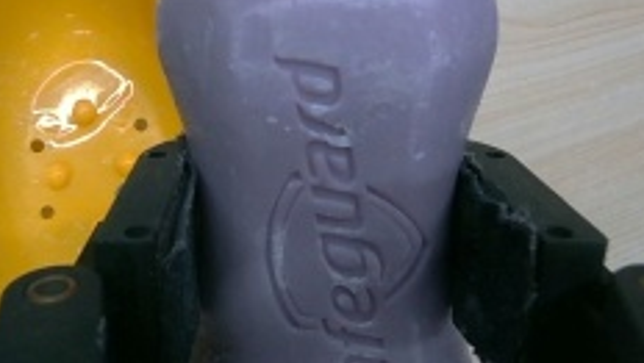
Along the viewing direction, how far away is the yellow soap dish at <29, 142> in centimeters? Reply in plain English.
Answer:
Its depth is about 17.5 cm.
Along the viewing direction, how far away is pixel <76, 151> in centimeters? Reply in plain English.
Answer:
Its depth is about 17.9 cm.
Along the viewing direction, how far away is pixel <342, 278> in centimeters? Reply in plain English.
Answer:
Its depth is about 7.8 cm.
